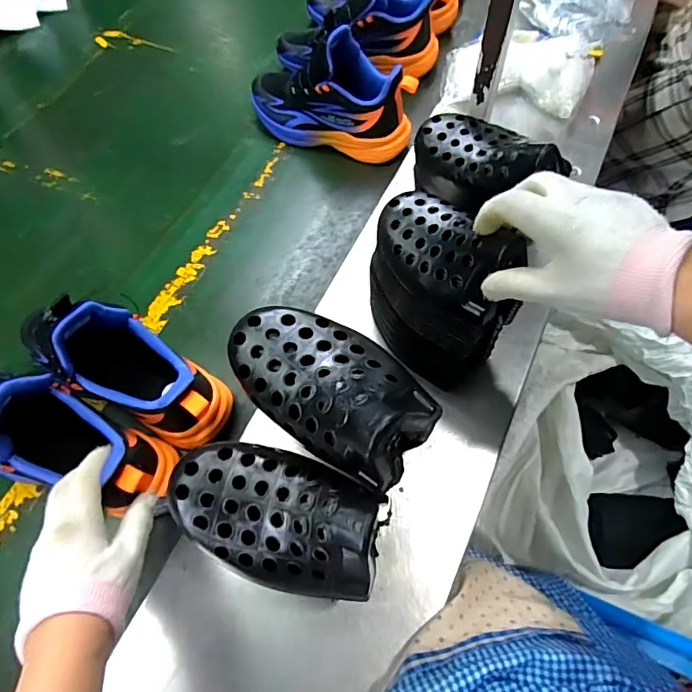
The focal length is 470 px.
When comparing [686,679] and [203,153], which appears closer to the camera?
[686,679]

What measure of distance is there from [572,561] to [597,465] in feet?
0.957

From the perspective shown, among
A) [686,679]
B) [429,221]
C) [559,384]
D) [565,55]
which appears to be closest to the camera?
[429,221]

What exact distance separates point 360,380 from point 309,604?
237 mm

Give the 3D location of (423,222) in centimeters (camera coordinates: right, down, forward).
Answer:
(6.5, -10.4, 39.7)

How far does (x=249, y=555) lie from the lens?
0.302 metres

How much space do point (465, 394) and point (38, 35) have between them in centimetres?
104.7

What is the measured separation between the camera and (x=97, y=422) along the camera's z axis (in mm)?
402

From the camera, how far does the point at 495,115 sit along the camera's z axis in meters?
0.721

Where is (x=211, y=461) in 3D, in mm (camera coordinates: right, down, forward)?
(-88, 77, 311)

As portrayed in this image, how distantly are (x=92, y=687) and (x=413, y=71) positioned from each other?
2.703 ft

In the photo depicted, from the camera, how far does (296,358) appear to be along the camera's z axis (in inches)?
12.13

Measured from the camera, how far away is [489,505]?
2.540ft

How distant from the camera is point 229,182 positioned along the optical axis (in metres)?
0.677

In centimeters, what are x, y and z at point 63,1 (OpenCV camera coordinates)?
(-54.9, -66.8, 91.5)

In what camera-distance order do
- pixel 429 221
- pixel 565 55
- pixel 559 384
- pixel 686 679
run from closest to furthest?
pixel 429 221, pixel 686 679, pixel 565 55, pixel 559 384

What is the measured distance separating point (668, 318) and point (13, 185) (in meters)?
0.811

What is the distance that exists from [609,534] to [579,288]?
68.3cm

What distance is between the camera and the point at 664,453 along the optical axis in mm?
905

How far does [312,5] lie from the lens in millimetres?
793

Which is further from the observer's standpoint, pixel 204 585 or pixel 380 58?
pixel 380 58

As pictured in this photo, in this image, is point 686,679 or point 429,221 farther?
point 686,679

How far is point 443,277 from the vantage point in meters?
0.378
